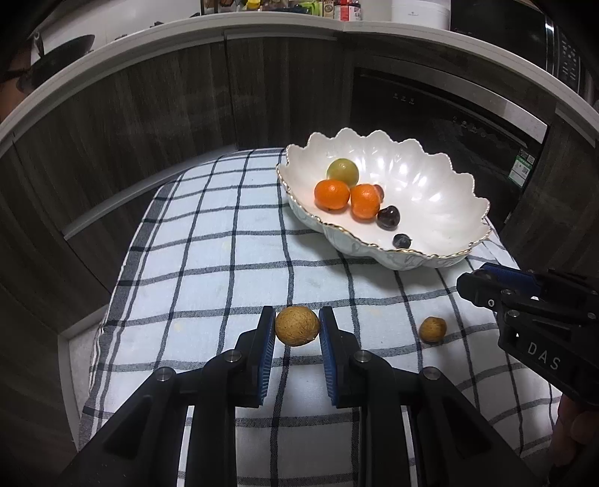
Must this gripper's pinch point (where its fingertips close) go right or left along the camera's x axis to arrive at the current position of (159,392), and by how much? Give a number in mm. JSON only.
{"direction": "left", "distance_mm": 42}

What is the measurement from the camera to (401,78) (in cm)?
44.3

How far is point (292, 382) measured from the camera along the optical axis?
0.17 meters

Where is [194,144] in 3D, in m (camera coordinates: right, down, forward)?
(-0.272, -0.295, 0.514)

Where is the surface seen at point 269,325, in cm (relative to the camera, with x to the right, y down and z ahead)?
(-1.3, 3.2, 10.1)

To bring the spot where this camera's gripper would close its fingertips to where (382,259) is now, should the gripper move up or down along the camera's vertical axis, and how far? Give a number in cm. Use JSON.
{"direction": "up", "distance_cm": 3.1}

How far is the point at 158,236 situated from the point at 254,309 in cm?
17.8

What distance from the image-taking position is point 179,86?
1.249ft

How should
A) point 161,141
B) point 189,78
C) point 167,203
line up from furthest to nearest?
point 161,141
point 189,78
point 167,203

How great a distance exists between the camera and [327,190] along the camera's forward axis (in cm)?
27.5

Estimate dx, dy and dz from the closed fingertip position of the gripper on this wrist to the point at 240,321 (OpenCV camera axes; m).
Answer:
(-0.053, 0.027, 0.076)

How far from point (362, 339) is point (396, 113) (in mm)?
636

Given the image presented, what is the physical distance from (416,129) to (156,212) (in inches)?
25.70

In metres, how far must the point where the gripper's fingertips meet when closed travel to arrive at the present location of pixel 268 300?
0.10

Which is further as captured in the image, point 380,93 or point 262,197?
point 380,93

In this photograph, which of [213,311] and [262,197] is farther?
[262,197]

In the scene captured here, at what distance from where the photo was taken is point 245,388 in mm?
63

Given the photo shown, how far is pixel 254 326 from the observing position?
0.20m

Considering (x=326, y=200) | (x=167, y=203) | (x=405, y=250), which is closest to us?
(x=405, y=250)

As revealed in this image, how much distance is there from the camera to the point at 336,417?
14.8 centimetres

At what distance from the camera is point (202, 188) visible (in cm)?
34.6

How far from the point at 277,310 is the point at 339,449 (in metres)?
0.14

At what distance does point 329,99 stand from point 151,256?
0.71 meters

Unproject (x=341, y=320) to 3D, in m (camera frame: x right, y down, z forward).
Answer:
(0.042, 0.061, 0.207)

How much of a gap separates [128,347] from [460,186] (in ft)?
1.55

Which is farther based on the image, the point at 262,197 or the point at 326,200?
the point at 262,197

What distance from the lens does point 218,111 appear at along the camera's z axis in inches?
19.23
